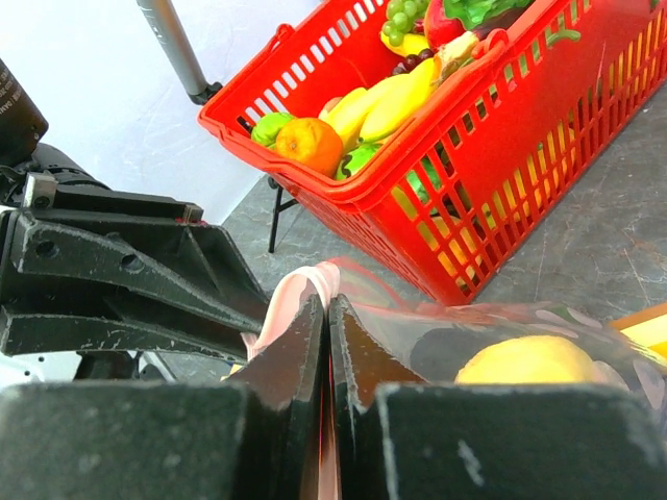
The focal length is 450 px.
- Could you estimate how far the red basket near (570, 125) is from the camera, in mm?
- 426 mm
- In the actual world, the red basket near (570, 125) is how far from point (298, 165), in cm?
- 27.3 cm
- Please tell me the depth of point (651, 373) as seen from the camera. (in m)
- 0.316 m
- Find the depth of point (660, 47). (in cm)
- 45.8 cm
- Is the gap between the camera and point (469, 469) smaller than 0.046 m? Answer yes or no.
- Yes
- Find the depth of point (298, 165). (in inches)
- 13.1 in
